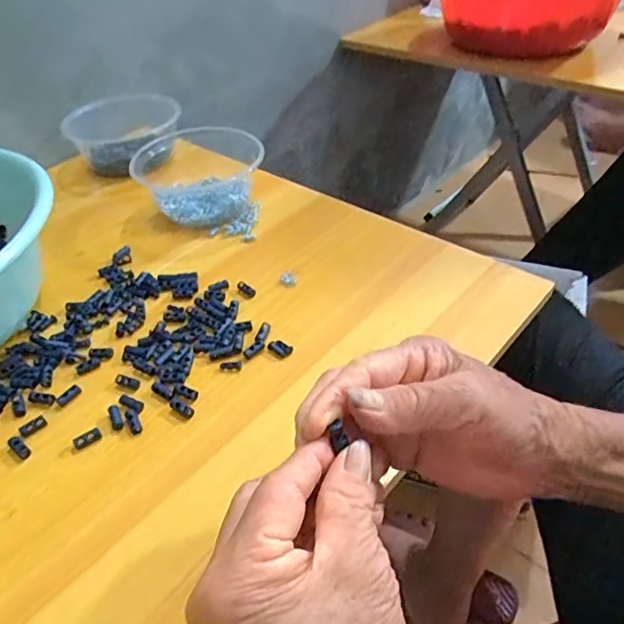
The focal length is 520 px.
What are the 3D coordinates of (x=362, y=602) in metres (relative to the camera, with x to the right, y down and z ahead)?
(0.017, 0.100, 0.175)

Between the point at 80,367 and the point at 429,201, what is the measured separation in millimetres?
1305

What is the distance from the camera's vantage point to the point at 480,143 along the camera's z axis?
5.135ft

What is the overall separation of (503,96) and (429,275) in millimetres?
713

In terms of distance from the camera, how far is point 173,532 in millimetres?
303

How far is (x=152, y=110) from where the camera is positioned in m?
0.667

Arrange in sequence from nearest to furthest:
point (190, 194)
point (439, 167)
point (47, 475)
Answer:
point (47, 475)
point (190, 194)
point (439, 167)

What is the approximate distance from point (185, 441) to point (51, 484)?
89 millimetres

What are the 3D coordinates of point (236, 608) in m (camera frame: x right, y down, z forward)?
(-0.025, 0.097, 0.167)

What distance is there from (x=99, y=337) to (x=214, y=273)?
0.391 ft

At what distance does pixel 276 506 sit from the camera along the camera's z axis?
193 mm

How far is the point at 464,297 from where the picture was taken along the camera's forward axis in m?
0.459

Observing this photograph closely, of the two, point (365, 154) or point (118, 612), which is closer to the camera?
point (118, 612)

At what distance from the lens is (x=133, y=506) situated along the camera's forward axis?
0.318 metres

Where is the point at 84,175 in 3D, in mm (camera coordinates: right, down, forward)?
(-281, -168, 636)

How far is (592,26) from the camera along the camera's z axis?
84.3cm

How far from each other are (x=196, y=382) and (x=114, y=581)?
0.143m

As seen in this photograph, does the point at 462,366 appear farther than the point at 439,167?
No

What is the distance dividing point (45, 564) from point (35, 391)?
0.452 ft

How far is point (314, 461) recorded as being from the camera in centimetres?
21.8

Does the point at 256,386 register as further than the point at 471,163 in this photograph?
No

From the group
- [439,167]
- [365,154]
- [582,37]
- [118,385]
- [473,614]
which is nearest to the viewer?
[118,385]

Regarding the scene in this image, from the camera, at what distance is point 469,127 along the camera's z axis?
59.53 inches
